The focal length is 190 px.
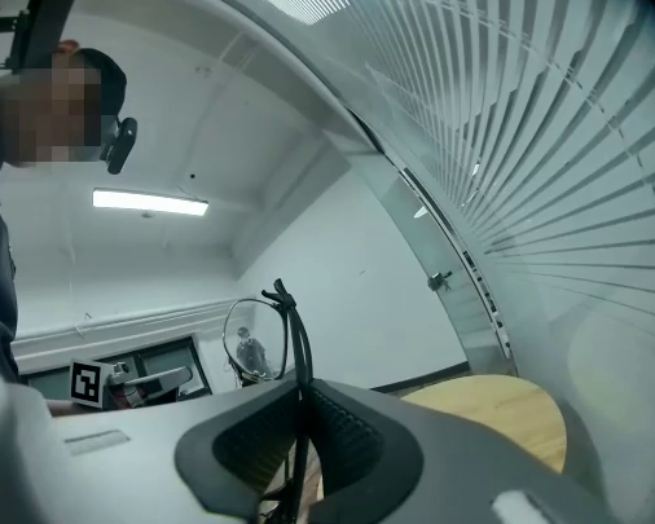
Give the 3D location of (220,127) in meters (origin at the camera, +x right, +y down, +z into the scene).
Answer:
(-1.103, -1.503, 1.752)

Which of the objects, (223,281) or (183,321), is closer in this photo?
(183,321)

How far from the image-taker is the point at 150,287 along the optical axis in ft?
6.976

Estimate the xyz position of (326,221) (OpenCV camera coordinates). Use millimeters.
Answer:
(-4, -479, 2335)

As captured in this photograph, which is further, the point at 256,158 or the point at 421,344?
the point at 256,158

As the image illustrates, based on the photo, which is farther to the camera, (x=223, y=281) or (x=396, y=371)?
(x=223, y=281)

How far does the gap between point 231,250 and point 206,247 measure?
46.0 cm

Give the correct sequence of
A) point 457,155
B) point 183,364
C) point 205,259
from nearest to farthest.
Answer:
point 457,155 → point 183,364 → point 205,259

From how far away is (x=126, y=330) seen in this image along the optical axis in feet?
5.281

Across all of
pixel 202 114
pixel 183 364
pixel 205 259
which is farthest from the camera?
pixel 205 259

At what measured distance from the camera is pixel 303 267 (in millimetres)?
2517

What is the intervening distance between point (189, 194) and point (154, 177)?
51.2 cm

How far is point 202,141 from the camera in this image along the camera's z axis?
5.768ft

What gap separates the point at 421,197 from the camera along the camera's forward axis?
1.762 m

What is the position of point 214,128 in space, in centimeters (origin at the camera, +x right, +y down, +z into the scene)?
(-116.5, -148.3, 172.3)

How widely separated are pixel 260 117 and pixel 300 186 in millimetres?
993

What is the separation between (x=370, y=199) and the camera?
81.19 inches

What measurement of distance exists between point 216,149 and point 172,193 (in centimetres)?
80.3

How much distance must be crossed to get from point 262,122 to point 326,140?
0.822 metres

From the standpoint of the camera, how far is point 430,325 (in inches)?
69.35

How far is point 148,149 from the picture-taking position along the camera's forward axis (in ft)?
4.611

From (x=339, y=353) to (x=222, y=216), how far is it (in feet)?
8.876

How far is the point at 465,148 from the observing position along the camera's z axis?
14.49 inches
